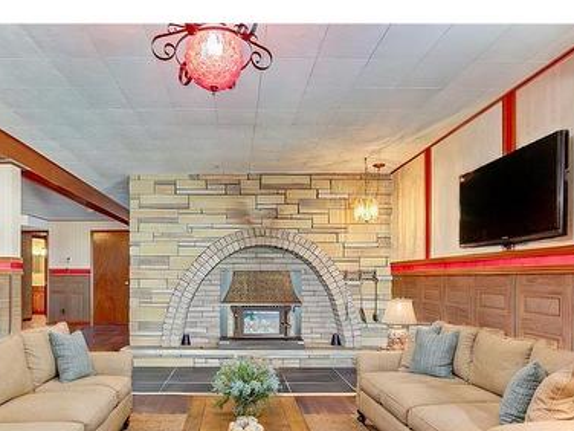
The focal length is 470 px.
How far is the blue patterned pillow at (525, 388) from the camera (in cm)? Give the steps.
Endpoints: (535, 361), (505, 423)
Actual size ≈ 35.5 cm
Size in pixels = √((535 − 505)² + (423 − 361)²) = 69 px
Depth = focal length × actual size / size in pixels = 470 × 35.5 / 69 = 241.8 cm
